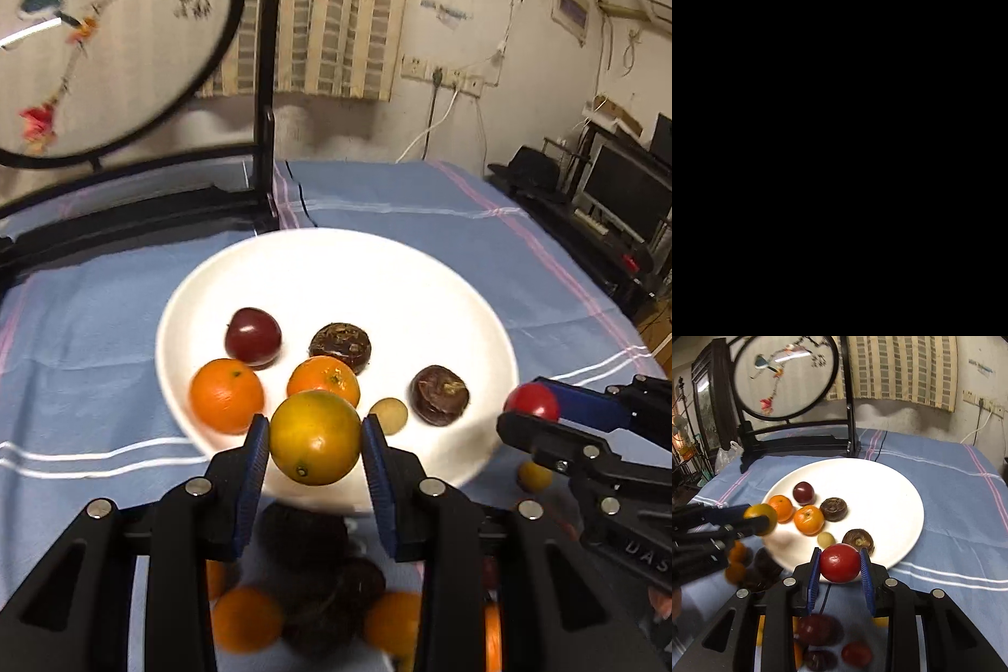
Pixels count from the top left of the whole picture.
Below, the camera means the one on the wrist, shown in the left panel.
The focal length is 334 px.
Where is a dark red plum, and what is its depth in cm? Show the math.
Location: (253, 336)
Edges: (228, 325), (279, 350)
Span in pixels = √((279 - 228)² + (350 - 325)²) = 57 px
Physical span ≈ 3.7 cm
Distance = focal length · physical span / span in pixels = 334 · 3.7 / 57 = 21.7 cm
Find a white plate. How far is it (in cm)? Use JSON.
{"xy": [427, 290], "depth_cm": 28.6}
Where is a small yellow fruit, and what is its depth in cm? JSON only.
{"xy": [389, 415], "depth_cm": 18.9}
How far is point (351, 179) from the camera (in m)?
0.48
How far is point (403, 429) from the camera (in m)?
0.20
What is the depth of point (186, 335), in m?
0.22
